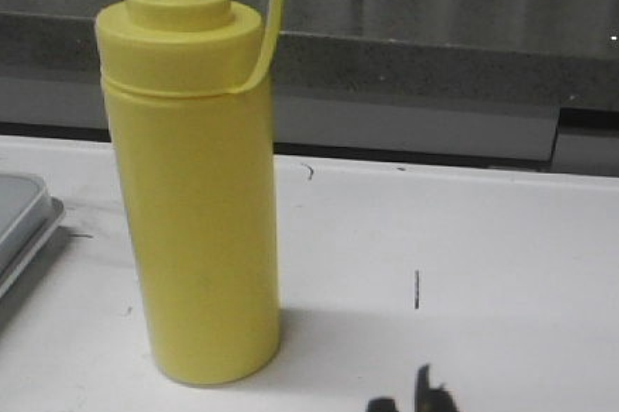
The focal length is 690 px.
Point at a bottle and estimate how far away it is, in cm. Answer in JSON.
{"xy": [196, 184], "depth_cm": 26.6}
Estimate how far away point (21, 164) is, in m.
0.50
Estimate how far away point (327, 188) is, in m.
0.50
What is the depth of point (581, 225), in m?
0.48
